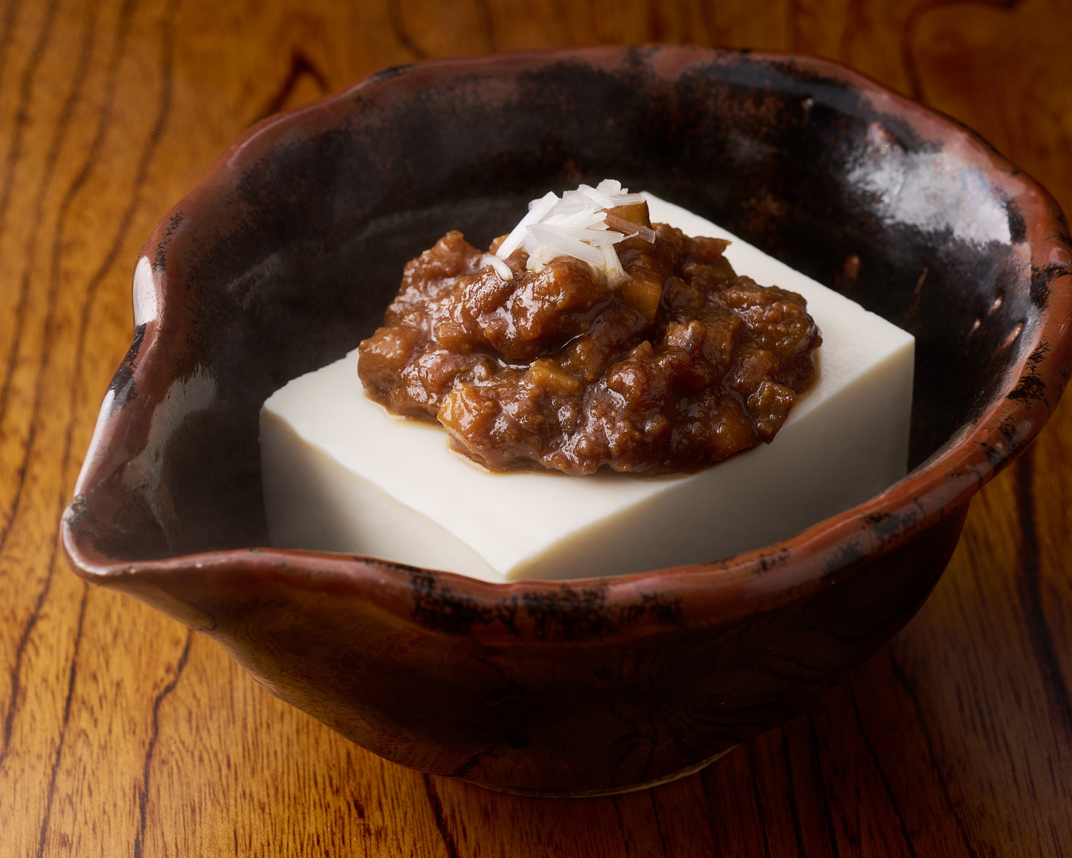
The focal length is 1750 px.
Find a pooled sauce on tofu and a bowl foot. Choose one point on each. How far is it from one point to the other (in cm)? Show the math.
Pooled sauce on tofu: at (593, 353), depth ≈ 25.8 cm
Bowl foot: at (611, 790), depth ≈ 25.6 cm
Difference across the image ≈ 6.4 cm
Depth difference = 25.8 - 25.6 = 0.2 cm
Straight-line distance = sqrt(difference across the image^2 + depth difference^2) = sqrt(6.4^2 + 0.2^2) = 6.4 cm
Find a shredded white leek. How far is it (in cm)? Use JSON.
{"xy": [576, 228], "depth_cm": 26.1}
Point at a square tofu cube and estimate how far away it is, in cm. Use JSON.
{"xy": [598, 513], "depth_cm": 25.2}
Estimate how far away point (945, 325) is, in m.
0.291
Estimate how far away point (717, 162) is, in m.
0.321
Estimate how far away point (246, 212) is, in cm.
28.4
